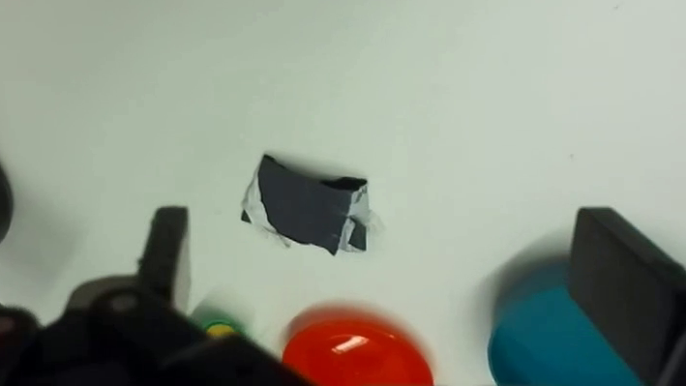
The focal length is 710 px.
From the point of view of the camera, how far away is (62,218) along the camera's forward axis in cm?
46.5

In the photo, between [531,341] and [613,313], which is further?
[531,341]

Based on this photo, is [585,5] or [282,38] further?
[282,38]

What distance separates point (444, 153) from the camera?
1.234 ft

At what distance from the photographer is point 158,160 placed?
0.420m

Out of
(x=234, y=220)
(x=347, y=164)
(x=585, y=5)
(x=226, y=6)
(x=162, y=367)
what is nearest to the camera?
(x=162, y=367)

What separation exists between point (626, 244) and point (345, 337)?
0.323 metres

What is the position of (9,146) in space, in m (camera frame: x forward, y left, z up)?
(0.441, 0.219, 0.030)

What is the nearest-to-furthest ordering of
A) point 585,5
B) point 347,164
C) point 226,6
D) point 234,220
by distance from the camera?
1. point 585,5
2. point 226,6
3. point 347,164
4. point 234,220

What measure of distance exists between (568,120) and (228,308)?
0.247 m

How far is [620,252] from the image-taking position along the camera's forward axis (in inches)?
5.85

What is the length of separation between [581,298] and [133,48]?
29.0 cm

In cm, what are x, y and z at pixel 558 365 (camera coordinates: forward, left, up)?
(42.8, -11.8, -9.5)

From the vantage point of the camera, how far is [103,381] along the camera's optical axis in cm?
11.2

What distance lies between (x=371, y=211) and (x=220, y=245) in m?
0.104

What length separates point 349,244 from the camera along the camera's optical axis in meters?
0.410

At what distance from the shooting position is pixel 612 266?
152 mm

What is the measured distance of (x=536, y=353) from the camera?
0.422 meters

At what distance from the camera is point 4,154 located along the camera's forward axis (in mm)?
446

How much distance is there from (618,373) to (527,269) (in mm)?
79

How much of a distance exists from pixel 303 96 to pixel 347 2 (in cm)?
5.8

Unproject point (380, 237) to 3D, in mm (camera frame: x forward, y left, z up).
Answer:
(415, -20, -25)

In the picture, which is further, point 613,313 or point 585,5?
point 585,5
